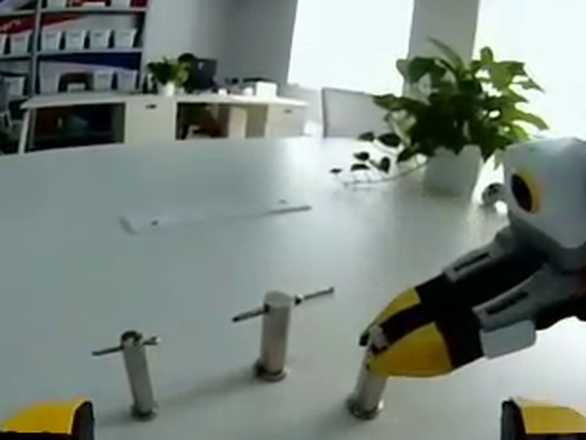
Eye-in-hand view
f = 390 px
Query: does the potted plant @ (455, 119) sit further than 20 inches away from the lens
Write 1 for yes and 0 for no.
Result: 1
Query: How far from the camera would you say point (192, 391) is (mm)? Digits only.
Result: 241
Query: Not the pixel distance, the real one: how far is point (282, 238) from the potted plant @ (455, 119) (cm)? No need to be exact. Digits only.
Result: 51
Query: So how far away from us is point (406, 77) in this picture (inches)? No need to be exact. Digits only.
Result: 34
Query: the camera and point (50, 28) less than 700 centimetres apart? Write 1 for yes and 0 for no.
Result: 1
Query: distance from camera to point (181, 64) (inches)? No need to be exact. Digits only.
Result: 125
